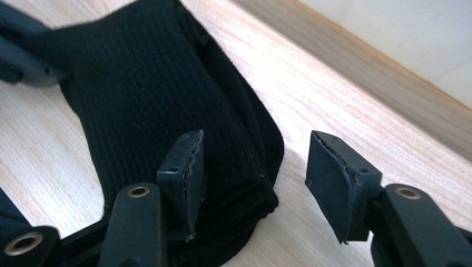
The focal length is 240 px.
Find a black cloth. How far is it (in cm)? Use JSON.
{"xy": [156, 86], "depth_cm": 10.0}
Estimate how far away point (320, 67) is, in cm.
13.9
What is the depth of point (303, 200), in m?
0.124
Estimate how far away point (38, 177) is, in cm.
13.6
